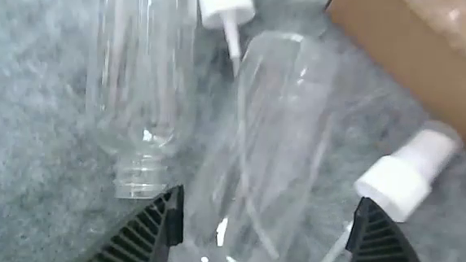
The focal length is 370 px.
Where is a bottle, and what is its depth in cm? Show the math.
Pixel: (141, 76)
Opposite edges: (89, 70), (192, 72)
Size in the image = sqrt((192 - 89)^2 + (72 - 70)^2) = 103 px
Real size ≈ 5.2 cm
Distance from the camera = focal length * real size / size in the image = 370 * 5.2 / 103 = 18.7 cm
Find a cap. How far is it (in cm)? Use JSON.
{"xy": [397, 182], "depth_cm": 16.8}
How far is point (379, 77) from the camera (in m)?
0.190
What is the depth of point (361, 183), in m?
0.174
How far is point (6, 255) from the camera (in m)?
0.166
